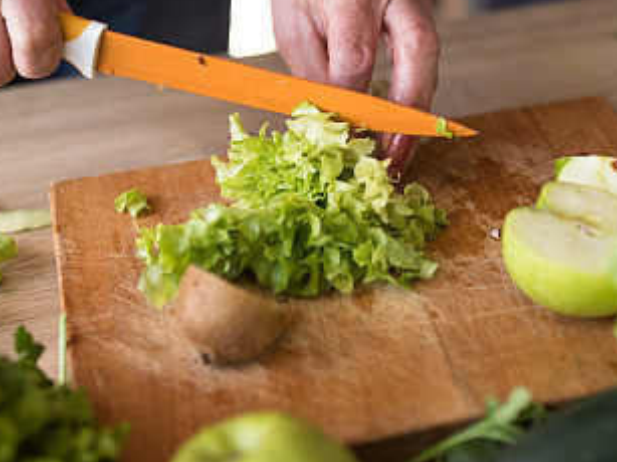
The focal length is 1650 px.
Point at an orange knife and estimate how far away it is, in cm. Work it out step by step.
Pixel: (236, 79)
Edge pixels: (67, 39), (473, 135)
Size in the image = sqrt((473 - 67)^2 + (135 - 39)^2) = 417 px
True size ≈ 20.4 cm
Distance = focal length * true size / size in the image = 1650 * 20.4 / 417 = 80.7 cm
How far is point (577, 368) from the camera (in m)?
0.69
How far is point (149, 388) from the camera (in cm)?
69.3
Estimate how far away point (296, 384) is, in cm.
69.4
